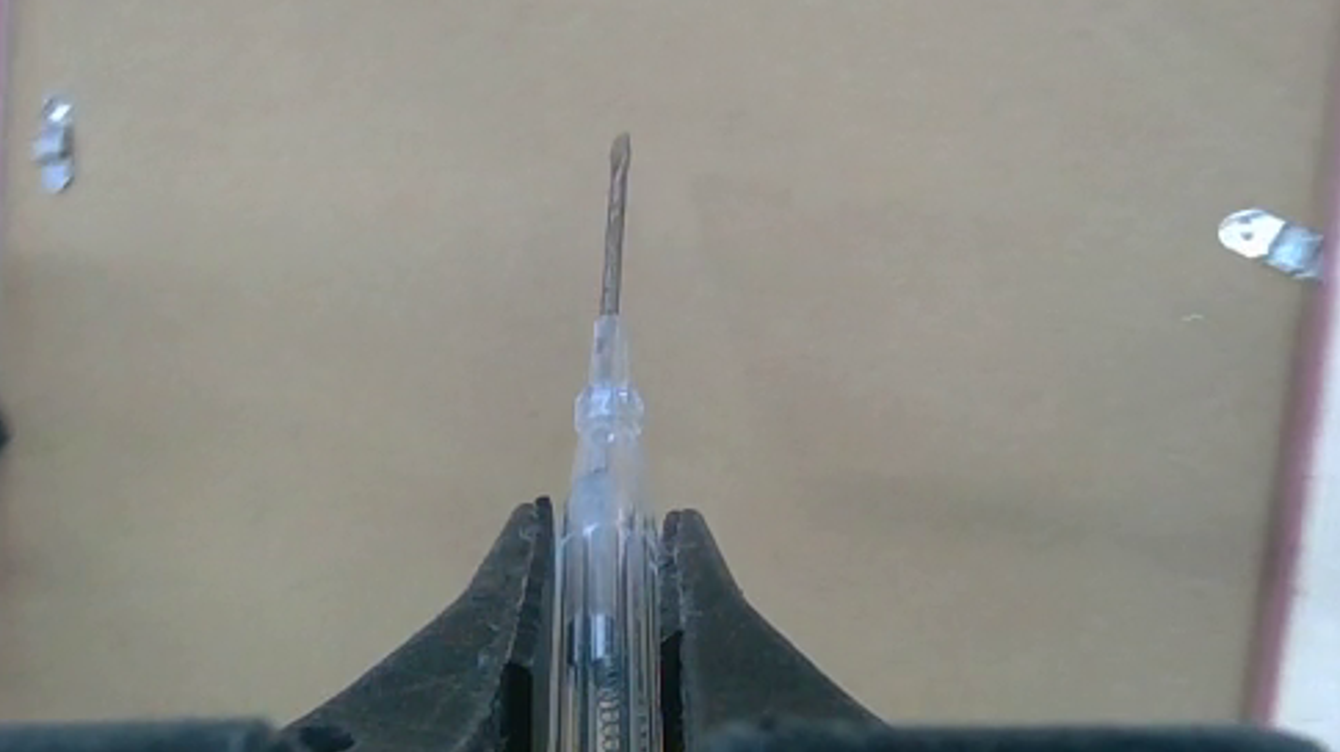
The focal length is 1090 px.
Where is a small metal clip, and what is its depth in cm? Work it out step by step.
Location: (1264, 236)
Opposite edges: (1225, 221), (1322, 263)
Size in pixels = sqrt((1322 - 1225)**2 + (263 - 221)**2) = 106 px
Real size ~ 2.1 cm
Distance = focal length * real size / size in pixels = 1090 * 2.1 / 106 = 21.6 cm
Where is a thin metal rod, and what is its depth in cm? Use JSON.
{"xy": [620, 150], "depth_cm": 23.9}
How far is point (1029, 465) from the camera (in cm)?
23.0
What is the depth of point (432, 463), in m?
0.25
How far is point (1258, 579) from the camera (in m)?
0.23
